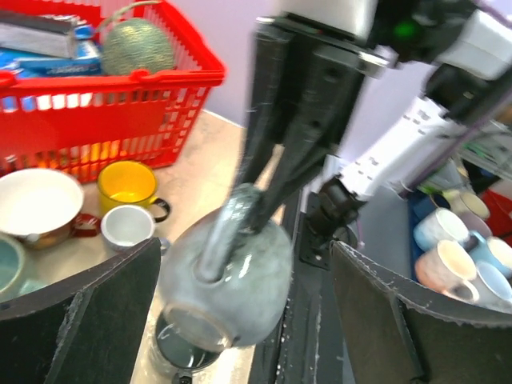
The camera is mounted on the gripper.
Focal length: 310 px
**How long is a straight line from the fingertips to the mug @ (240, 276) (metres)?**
0.052 metres

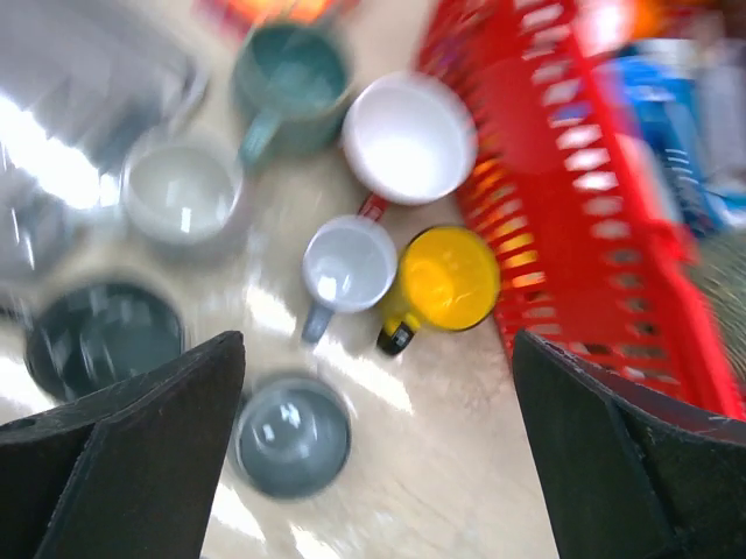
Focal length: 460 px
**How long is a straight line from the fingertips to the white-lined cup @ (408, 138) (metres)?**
0.318 metres

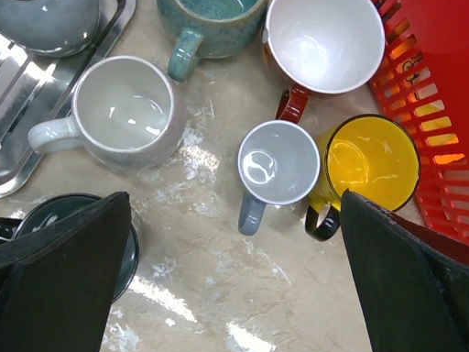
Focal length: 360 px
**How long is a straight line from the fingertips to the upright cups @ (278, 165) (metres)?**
0.212 metres

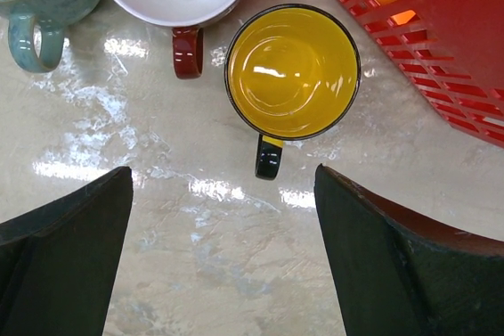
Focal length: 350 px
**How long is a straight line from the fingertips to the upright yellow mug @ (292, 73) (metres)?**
0.177 metres

